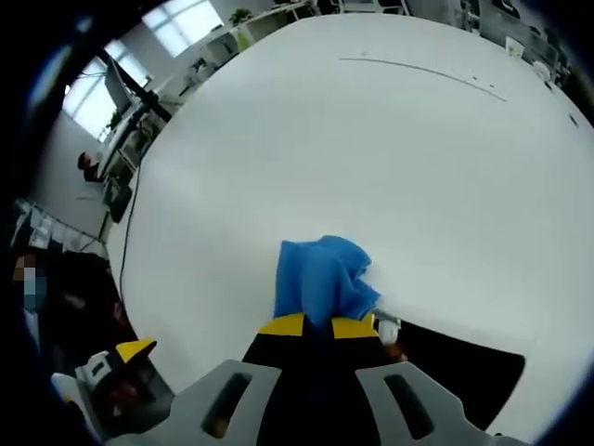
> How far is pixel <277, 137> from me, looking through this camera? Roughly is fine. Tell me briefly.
22 centimeters.
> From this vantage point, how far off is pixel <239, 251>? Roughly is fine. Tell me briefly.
Estimated at 18 centimeters.
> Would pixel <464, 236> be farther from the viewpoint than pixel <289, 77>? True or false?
false
